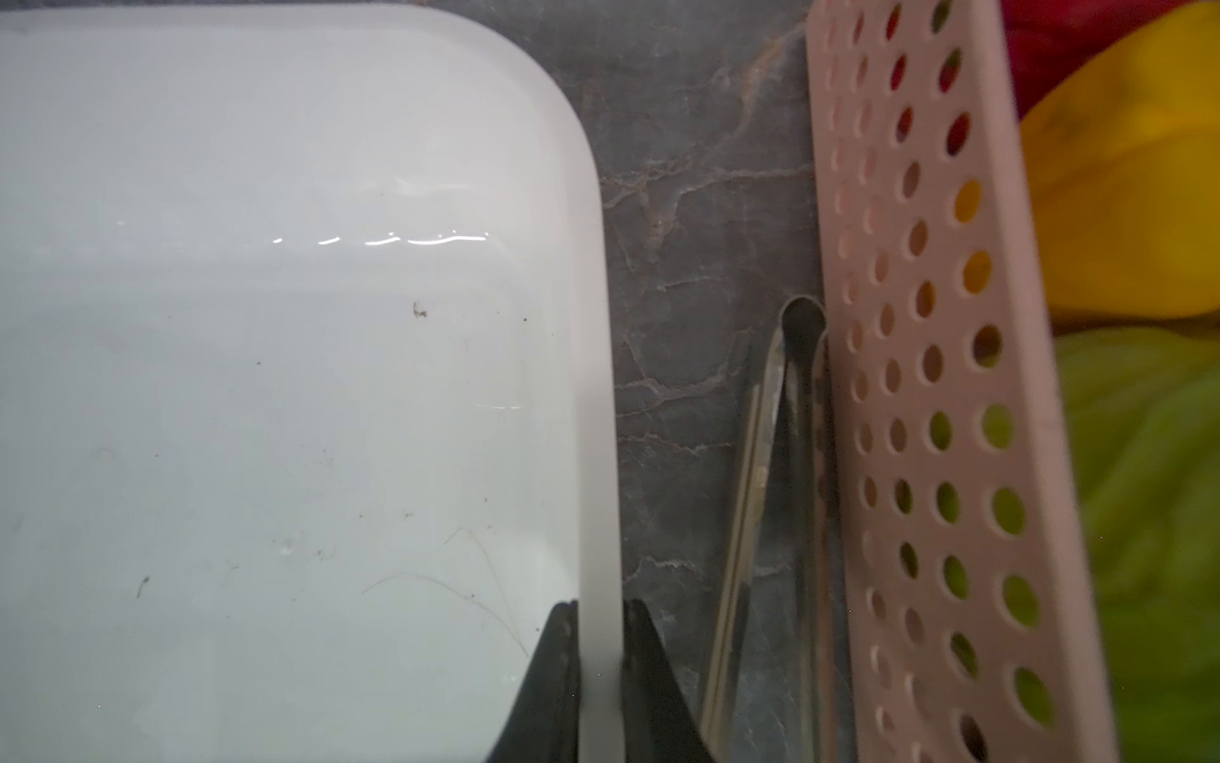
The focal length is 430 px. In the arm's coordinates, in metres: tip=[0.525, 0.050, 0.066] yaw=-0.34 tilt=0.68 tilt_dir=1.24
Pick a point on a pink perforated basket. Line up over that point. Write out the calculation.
Pink perforated basket: pixel (972, 621)
Going straight down, the gripper lands at: (599, 622)
Error right in the picture ≈ 0.077 m
Error up in the picture ≈ 0.003 m
Picture right, in the arm's axes = (cos(yaw), sin(yaw)) = (cos(-0.34), sin(-0.34)) = (0.943, -0.333)
Picture up, in the arm's axes = (-sin(yaw), cos(yaw)) = (0.333, 0.943)
Move = error right · picture right + error up · picture up = 0.077 · (0.943, -0.333) + 0.003 · (0.333, 0.943) = (0.074, -0.023) m
Target = tip + move = (0.525, 0.050) + (0.074, -0.023) = (0.599, 0.027) m
Distance to move = √(0.074² + (-0.023)²) = 0.077 m
Lined up before moving (within 0.02 m)? 0.077 ≥ 0.02, so no
